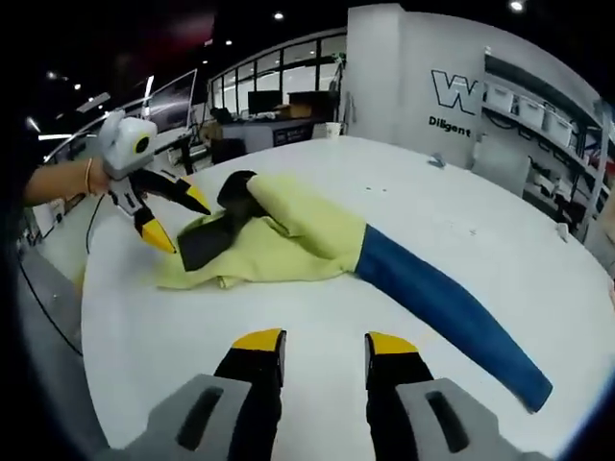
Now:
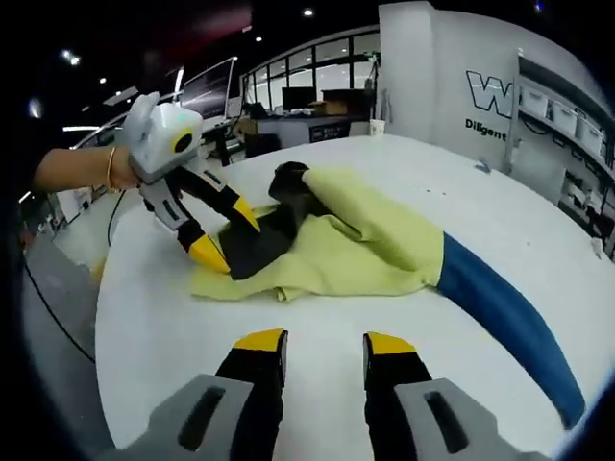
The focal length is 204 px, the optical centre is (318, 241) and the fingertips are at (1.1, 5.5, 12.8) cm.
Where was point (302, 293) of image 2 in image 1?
[238, 280]
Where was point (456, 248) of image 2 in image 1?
[377, 237]
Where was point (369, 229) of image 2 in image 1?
[295, 226]
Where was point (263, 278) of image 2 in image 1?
[209, 269]
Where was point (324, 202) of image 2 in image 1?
[262, 205]
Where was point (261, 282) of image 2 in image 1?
[207, 273]
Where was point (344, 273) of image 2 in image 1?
[272, 263]
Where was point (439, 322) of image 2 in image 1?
[355, 302]
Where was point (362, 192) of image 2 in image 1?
[295, 194]
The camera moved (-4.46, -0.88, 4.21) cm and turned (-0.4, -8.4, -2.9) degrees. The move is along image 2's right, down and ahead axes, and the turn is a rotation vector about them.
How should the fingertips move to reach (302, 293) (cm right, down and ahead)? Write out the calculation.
Match in image 1: (238, 280)
Lens distortion: too large to triangulate
Depth by eye ≈ 17.9 cm
Right of the camera = (x − centre x) × depth / focal length = (302 − 318) × 17.9 / 204 = -1.4 cm
Down from the camera = (y − centre y) × depth / focal length = (293 − 241) × 17.9 / 204 = 4.6 cm
Offset = (right, down, depth) − fingertips = (-1.4, 4.6, 17.9) − (1.1, 5.5, 12.8) = (-2.5, -0.9, 5.1) cm
Between the fingers? no
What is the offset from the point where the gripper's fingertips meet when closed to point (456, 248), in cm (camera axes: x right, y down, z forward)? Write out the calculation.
Match in image 1: (377, 237)
Lens distortion: too large to triangulate
Depth by eye ≈ 18.7 cm
Right of the camera ≈ 15.2 cm
Down from the camera ≈ 0.8 cm
Offset = (right, down, depth) − fingertips = (15.2, 0.8, 18.7) − (1.1, 5.5, 12.8) = (14.1, -4.7, 5.9) cm
Between the fingers? no
